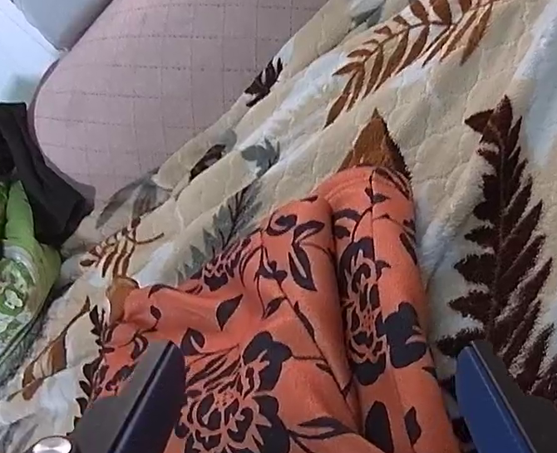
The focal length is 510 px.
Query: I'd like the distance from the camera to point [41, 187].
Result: 604 mm
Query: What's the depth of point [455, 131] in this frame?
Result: 284 mm
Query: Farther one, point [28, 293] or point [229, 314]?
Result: Point [28, 293]
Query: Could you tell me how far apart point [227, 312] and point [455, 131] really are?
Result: 167 mm
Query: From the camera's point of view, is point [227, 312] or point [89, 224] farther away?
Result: Point [89, 224]
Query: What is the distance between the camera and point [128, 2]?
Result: 539 mm
